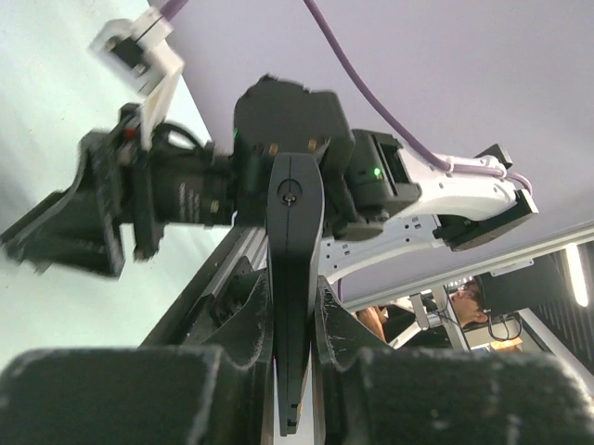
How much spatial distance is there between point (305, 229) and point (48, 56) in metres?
0.442

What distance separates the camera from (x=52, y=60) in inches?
15.23

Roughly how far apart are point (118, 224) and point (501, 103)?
0.776 meters

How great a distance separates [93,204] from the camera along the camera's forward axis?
23.5 centimetres

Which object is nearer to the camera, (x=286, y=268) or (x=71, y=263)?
(x=286, y=268)

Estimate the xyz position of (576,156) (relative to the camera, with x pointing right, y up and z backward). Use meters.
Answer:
(0.593, 0.149, -0.769)

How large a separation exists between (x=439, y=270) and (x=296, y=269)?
90.0 cm

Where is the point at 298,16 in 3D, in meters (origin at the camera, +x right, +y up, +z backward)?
(-0.004, 0.425, -0.730)

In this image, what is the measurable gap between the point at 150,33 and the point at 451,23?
0.678 m

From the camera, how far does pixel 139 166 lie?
230 millimetres

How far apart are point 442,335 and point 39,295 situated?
1.515m

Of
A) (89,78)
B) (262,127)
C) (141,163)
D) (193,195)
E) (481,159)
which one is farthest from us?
(89,78)

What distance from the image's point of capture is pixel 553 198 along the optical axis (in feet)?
2.657

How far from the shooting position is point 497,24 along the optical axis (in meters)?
0.690

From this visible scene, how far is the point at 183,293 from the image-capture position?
1.573 ft

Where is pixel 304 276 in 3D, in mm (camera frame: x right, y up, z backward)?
(1, -13, -89)

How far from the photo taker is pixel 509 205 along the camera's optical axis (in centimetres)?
39.7

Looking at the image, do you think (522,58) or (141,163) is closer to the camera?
(141,163)

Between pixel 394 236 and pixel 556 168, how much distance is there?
536mm

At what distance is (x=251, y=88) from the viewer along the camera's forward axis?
0.684 ft

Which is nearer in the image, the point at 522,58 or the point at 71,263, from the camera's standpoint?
the point at 71,263

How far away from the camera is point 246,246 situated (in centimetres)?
74.1

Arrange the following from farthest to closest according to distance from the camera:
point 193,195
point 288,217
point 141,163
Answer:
point 193,195 → point 141,163 → point 288,217
